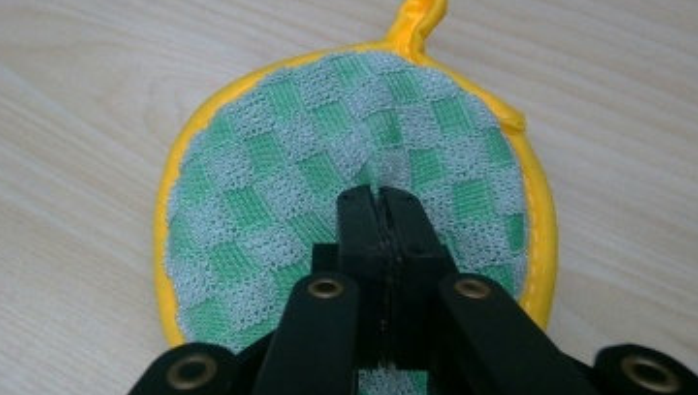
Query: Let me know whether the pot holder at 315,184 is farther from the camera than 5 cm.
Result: yes
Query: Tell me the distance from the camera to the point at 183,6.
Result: 18.5 cm
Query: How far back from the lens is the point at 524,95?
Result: 17.4 cm
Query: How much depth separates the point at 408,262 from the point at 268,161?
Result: 5.7 cm
